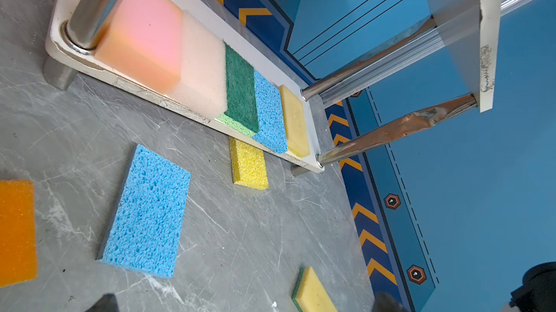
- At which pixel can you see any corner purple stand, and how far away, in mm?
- I'd need a view that shows the corner purple stand, and this one doesn't.
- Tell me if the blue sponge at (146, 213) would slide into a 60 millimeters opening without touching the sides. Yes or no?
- No
